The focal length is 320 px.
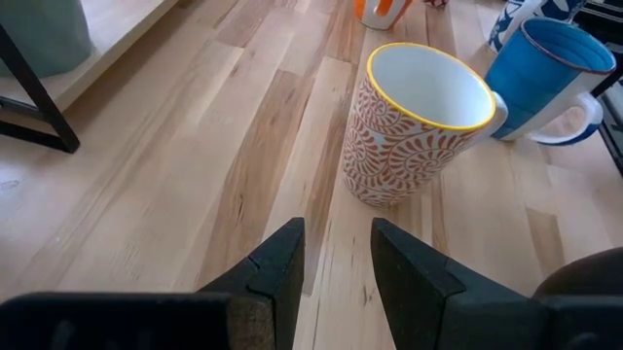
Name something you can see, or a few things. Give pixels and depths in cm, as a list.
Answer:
- leaf-patterned white mug (419, 126): 18.0 cm

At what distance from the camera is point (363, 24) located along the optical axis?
1.457 feet

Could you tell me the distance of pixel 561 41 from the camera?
0.307 metres

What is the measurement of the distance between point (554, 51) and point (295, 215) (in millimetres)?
306

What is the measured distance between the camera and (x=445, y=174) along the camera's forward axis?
0.304 metres

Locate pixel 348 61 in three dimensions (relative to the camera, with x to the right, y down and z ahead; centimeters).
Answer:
(4.2, -14.2, 38.4)

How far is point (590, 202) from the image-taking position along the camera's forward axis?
12.53 inches

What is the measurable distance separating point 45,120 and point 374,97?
21.9cm

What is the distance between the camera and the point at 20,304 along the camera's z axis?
1.38 inches

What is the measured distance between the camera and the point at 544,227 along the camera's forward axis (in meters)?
0.288

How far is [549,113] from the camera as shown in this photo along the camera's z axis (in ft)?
0.989

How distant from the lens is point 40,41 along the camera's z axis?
20.5cm

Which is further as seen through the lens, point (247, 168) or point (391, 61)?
point (247, 168)

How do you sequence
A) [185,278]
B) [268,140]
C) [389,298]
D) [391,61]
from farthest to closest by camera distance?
[268,140] > [391,61] > [185,278] > [389,298]

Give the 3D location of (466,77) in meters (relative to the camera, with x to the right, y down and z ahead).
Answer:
(0.107, -0.070, 0.219)

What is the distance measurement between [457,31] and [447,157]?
379 millimetres

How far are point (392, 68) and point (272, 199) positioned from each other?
0.443ft

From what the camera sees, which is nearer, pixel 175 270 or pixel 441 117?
pixel 175 270
